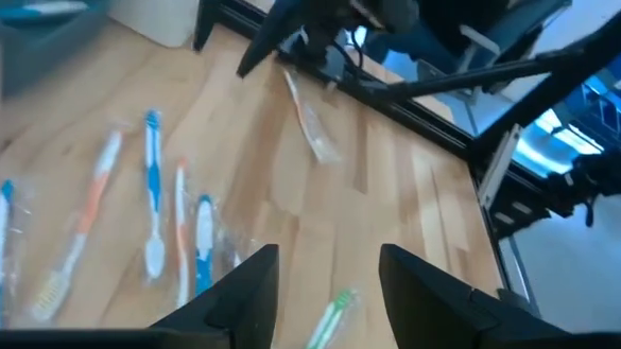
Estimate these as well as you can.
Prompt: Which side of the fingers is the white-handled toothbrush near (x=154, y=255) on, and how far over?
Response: left by 13.0 cm

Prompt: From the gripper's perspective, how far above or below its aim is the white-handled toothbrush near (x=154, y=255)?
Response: down by 8.3 cm

